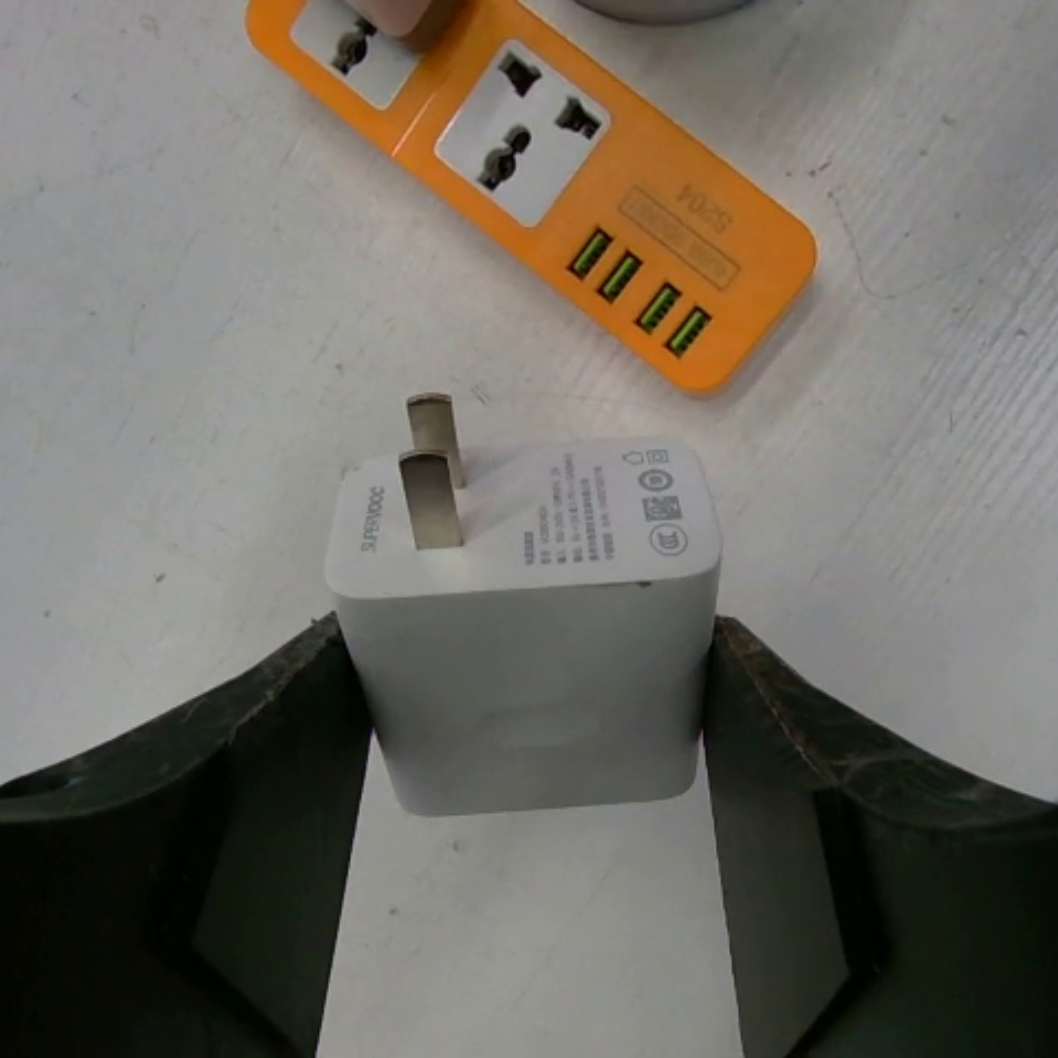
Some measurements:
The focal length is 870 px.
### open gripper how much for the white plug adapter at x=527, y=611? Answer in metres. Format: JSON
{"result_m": 0.052}

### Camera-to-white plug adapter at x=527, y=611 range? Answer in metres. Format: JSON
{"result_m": 0.115}

